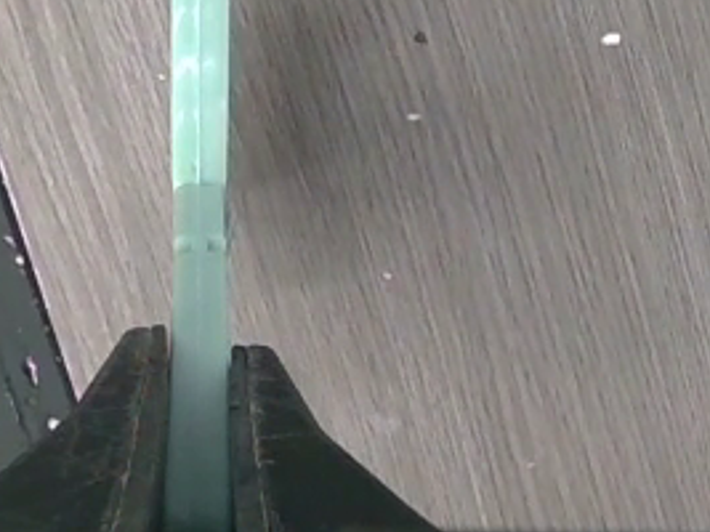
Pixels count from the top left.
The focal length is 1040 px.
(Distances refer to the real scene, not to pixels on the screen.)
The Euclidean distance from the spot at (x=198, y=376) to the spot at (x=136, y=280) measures 8.0 in.
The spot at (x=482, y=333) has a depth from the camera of 13.1 in.
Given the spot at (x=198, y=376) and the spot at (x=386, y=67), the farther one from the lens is the spot at (x=386, y=67).
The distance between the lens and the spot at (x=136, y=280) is 12.8 in.
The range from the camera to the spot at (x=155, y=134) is 12.4 in.
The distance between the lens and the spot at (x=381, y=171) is 12.7 in.
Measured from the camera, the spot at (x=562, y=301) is 13.1 in away.
